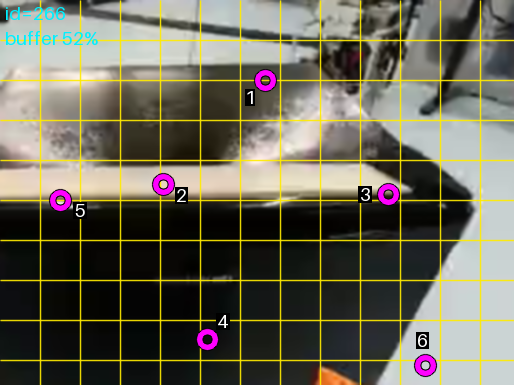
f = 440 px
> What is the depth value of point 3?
approximately 0.444 m
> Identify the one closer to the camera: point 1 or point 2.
point 2
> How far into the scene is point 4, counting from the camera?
approximately 0.449 m
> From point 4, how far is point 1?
approximately 0.404 m
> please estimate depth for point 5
approximately 0.367 m
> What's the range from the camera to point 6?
approximately 1.377 m
